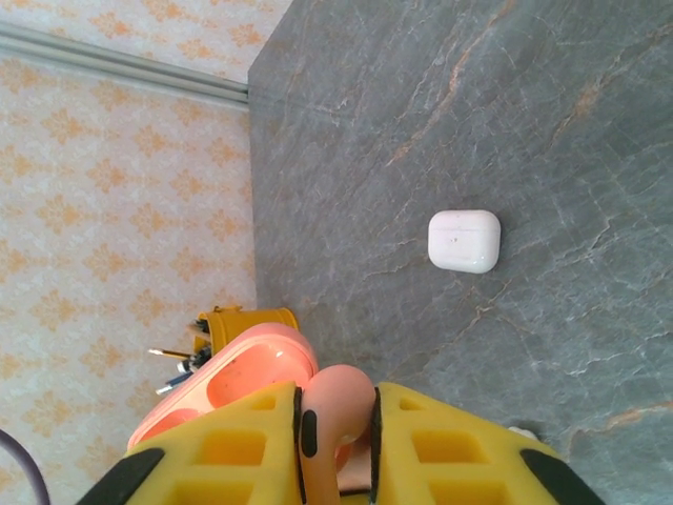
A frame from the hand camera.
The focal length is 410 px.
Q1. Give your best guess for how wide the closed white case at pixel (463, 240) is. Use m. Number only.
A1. 0.055

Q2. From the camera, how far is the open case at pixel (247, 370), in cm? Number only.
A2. 9.8

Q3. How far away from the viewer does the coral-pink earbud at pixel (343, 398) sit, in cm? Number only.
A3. 8.1

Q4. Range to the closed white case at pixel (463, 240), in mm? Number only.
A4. 291

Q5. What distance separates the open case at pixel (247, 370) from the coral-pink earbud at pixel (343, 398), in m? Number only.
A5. 0.029

